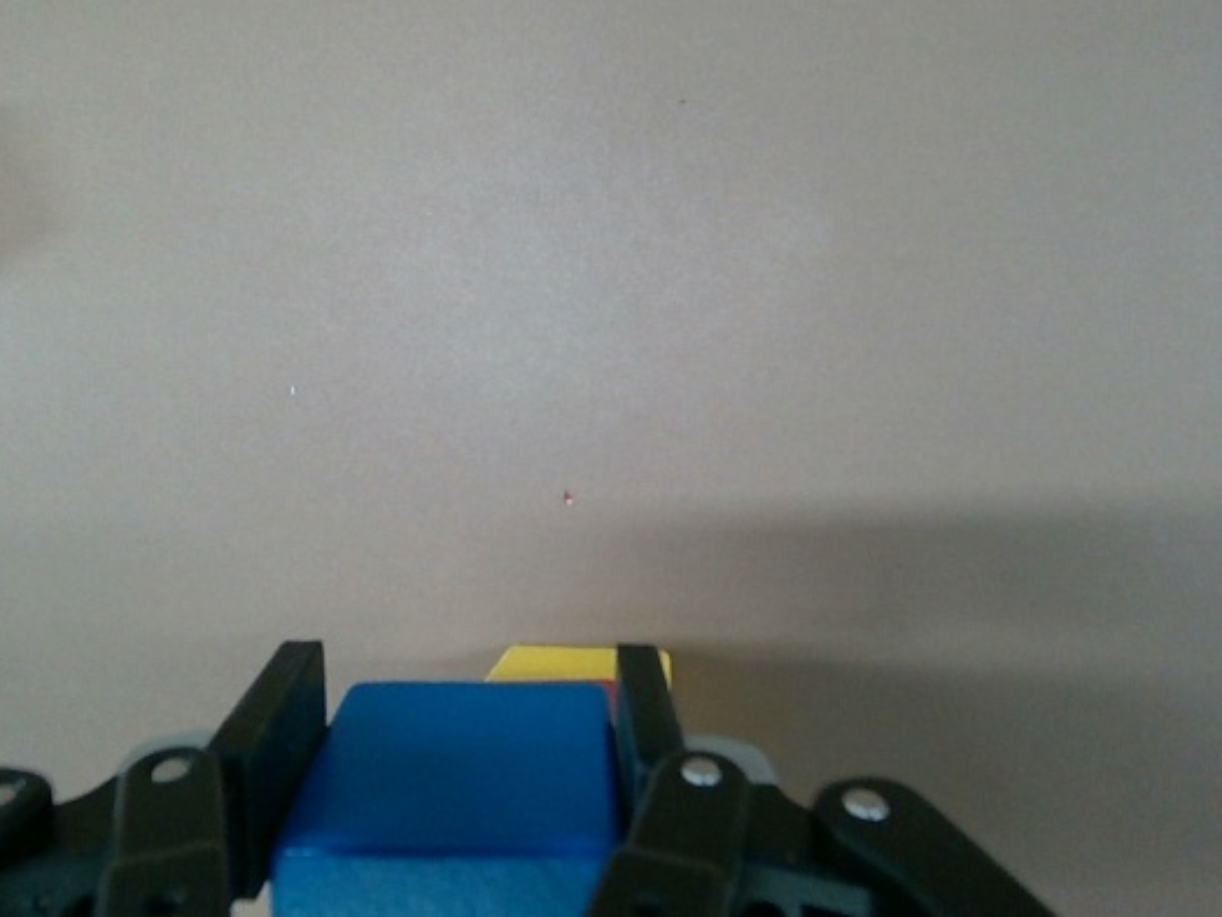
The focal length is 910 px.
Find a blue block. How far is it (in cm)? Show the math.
Location: (451, 803)
Endpoints: (297, 802), (616, 802)
Size in pixels = 616 - 297 = 319 px
Actual size ≈ 4.6 cm
Depth = focal length · actual size / size in pixels = 910 · 4.6 / 319 = 13.1 cm
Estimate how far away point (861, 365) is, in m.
0.261
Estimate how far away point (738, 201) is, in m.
0.268
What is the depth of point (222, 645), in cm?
29.6
